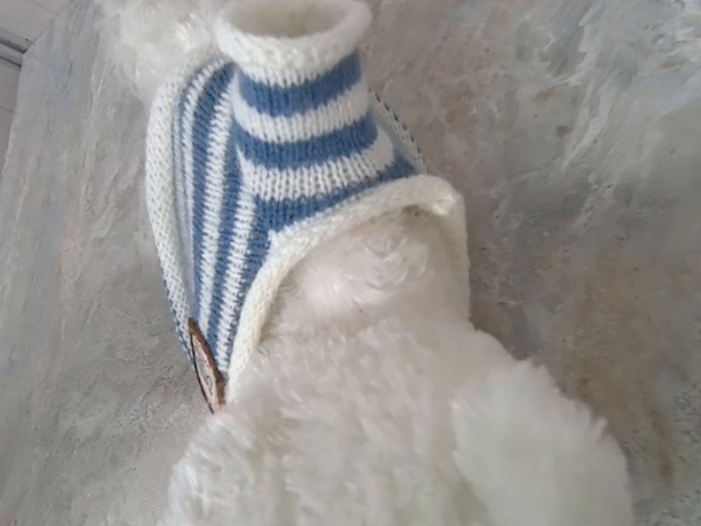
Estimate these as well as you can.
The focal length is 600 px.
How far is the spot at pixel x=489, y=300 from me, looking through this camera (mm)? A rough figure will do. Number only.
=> 236
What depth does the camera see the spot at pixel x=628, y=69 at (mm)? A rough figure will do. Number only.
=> 219
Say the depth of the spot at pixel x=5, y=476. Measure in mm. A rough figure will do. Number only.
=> 527
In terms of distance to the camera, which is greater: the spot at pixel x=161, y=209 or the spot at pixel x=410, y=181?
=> spot at pixel x=161, y=209
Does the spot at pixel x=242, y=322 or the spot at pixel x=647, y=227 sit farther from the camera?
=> spot at pixel x=647, y=227
